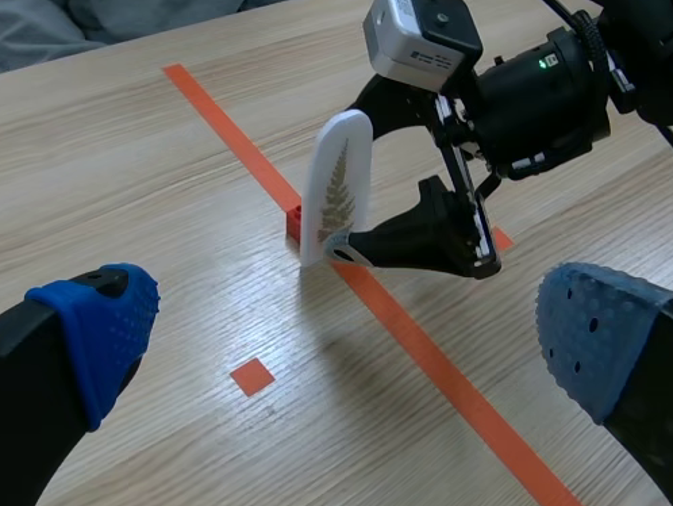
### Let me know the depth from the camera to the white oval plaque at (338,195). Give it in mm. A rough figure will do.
328

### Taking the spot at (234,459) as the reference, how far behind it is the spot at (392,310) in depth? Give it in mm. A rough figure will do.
71

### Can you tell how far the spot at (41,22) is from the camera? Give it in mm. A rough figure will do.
566

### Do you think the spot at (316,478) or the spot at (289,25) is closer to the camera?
spot at (316,478)

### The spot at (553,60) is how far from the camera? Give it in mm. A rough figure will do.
265

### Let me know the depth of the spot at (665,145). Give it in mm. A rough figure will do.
498

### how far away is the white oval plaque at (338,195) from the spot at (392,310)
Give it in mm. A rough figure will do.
88

